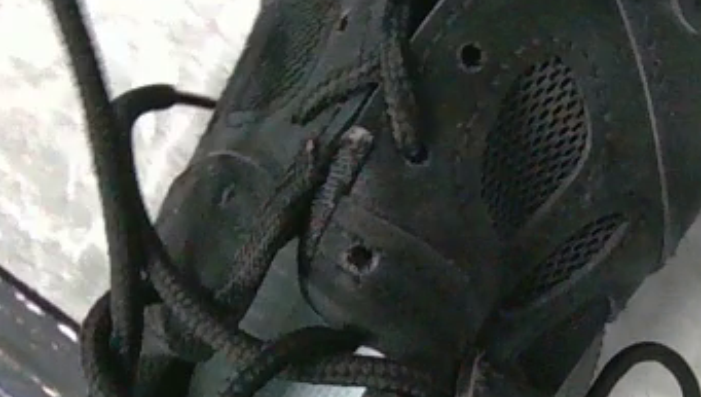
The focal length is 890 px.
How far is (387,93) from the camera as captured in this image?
129 millimetres

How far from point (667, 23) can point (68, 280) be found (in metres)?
0.296

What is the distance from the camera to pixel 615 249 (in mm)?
132

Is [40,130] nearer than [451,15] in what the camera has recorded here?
No

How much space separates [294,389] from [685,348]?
0.349ft

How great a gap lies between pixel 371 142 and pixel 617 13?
39mm

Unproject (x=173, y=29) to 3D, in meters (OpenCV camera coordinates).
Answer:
(-0.050, -0.049, 0.276)

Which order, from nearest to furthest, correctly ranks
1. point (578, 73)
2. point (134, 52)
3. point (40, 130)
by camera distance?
1. point (578, 73)
2. point (134, 52)
3. point (40, 130)

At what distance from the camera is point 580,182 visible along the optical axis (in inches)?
5.10

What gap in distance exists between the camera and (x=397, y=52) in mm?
128

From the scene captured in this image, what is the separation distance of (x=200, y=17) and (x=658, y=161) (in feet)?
0.562

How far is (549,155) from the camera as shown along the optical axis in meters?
0.129

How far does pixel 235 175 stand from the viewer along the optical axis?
0.146 meters

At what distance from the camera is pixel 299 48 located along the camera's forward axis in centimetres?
14.6

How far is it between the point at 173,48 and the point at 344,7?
0.149 m

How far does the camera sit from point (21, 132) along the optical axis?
1.150 ft

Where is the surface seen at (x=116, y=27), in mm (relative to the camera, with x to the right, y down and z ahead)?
(-70, -52, 293)

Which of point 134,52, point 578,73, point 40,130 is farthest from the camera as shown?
point 40,130

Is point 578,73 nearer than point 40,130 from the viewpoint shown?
Yes

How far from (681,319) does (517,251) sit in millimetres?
85

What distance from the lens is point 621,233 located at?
0.131m

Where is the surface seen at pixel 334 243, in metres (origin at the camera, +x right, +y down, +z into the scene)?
(-0.002, 0.007, 0.131)
